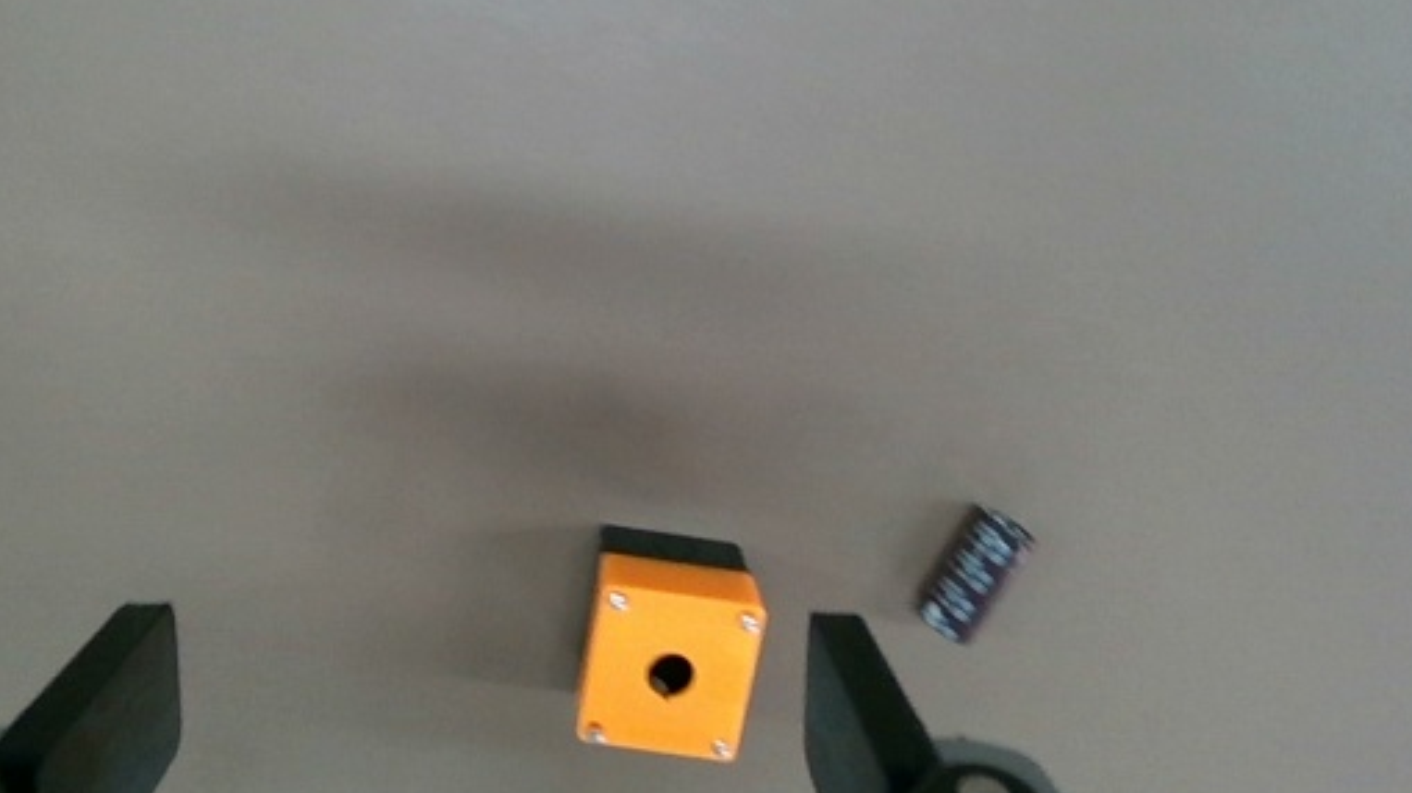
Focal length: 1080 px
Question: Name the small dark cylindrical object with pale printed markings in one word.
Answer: Capacitor

Question: What depth does the camera see the thing near (975, 572) at? (in cm)
Answer: 51.1 cm

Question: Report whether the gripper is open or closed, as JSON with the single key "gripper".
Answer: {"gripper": "open"}

Question: For my lab report, what is the width of the orange cube near (669, 644)? (in cm)
Answer: 7.6 cm

Question: What's your best estimate of how long the thing near (975, 572) is? (in cm)
Answer: 6.4 cm

Question: Calculate the distance from the thing near (975, 572) to the orange cube near (669, 644). (in cm)
Answer: 15.5 cm

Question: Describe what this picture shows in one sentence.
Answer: An orange and black box with a round hole and four corner screws sits on a plain grey surface near a small dark cylinder with pale markings, with two dark gripper fingers at the bottom of the view.

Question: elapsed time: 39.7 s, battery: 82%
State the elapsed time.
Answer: 39.7 s

